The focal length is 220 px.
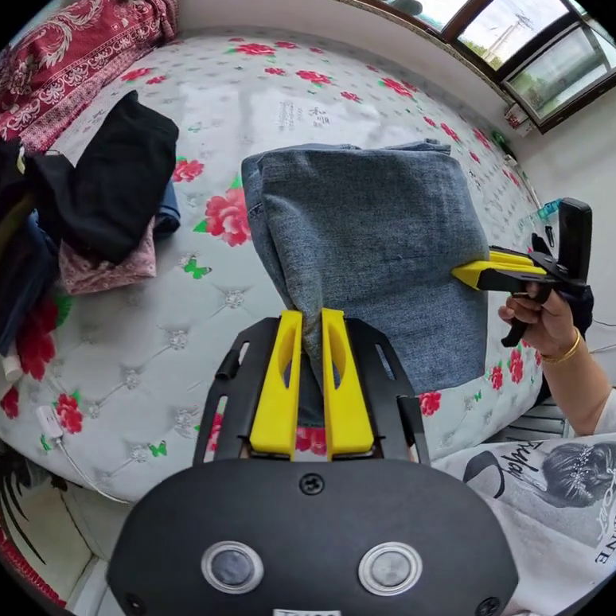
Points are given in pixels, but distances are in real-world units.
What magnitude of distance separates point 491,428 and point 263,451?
2.696ft

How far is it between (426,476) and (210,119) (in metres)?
0.782

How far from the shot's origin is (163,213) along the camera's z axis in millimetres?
324

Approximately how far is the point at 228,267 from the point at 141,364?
0.241 meters

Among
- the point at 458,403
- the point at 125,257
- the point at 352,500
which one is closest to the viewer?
the point at 352,500

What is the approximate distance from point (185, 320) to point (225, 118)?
22.66 inches

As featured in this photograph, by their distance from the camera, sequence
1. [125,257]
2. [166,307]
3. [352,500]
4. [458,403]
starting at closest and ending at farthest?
[352,500], [125,257], [166,307], [458,403]

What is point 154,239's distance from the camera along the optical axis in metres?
0.377

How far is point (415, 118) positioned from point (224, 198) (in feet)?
3.290

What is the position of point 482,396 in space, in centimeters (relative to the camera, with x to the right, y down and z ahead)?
(51.9, 26.6, 51.0)

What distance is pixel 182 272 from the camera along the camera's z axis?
381mm

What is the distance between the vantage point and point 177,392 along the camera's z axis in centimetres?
33.8

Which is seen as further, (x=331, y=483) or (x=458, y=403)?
(x=458, y=403)

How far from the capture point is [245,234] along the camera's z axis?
427mm

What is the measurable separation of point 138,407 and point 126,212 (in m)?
0.323

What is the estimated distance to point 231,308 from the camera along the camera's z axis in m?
0.392

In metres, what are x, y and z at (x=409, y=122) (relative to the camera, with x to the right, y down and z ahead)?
(0.433, -0.811, 0.717)

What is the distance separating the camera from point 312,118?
56.0cm

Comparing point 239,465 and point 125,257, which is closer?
point 239,465

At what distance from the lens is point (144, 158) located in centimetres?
25.0

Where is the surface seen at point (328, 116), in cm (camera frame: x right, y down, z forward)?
(6.0, -63.3, 58.1)

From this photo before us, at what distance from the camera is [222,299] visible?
0.391m

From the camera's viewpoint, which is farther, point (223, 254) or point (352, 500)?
point (223, 254)
